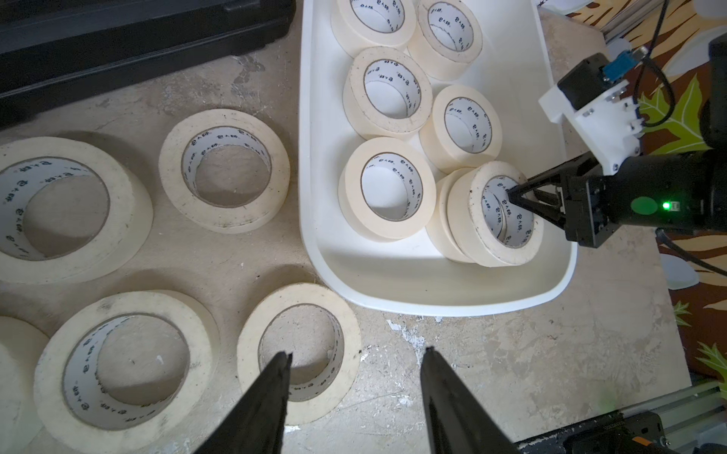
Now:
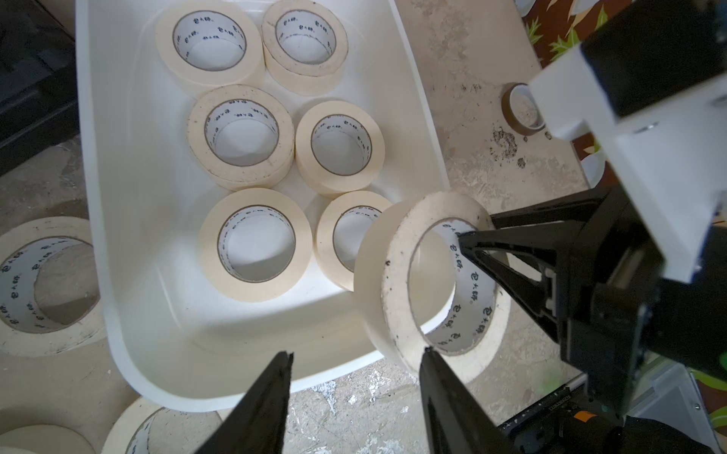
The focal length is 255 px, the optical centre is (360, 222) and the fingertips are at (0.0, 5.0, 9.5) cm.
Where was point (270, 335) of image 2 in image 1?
[379, 275]
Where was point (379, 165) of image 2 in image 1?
[494, 154]
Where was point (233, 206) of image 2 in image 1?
[377, 149]
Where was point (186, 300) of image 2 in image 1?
[316, 221]
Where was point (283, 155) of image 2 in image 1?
[422, 118]
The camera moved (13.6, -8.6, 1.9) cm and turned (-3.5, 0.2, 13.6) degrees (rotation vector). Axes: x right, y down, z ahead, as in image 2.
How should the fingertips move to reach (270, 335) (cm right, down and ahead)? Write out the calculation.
Match in image 1: (379, 275)
Lens distortion: small
Corrected for the turn = (379, 275) rotated by (3.5, -0.2, -13.6) degrees = (388, 253)
Disparity in x = 388 - 270 = 118 px
Pixels from centre = 388 - 360 = 28 px
Depth = (focal length · move right - pixels from centre · move ahead) / disparity = (255 · 13.6 - 28 · 1.9) / 118 = (3468 - 53.2) / 118 = 3414.8 / 118 = 28.9 cm
Right of the camera ≈ -10.3 cm
Down from the camera ≈ 12.0 cm
From the fingertips = (right, down, depth) - fingertips = (-10.3, 12.0, 28.9) - (0.0, 5.0, 9.5) = (-10.3, 7.0, 19.4) cm
Between the fingers? no
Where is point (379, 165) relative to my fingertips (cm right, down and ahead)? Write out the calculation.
Match in image 1: (494, 154)
Lens distortion: small
Corrected for the turn = (494, 154) rotated by (3.5, -0.2, -13.6) degrees = (474, 107)
Disparity in x = 474 - 379 = 95 px
Pixels from centre = 474 - 360 = 114 px
Depth = (focal length · move right - pixels from centre · move ahead) / disparity = (255 · 13.6 - 114 · 1.9) / 95 = (3468 - 216.6) / 95 = 3251.4 / 95 = 34.2 cm
Right of the camera ≈ 2.5 cm
Down from the camera ≈ -7.2 cm
From the fingertips = (right, down, depth) - fingertips = (2.5, -7.2, 34.2) - (0.0, 5.0, 9.5) = (2.5, -12.2, 24.7) cm
Between the fingers? no
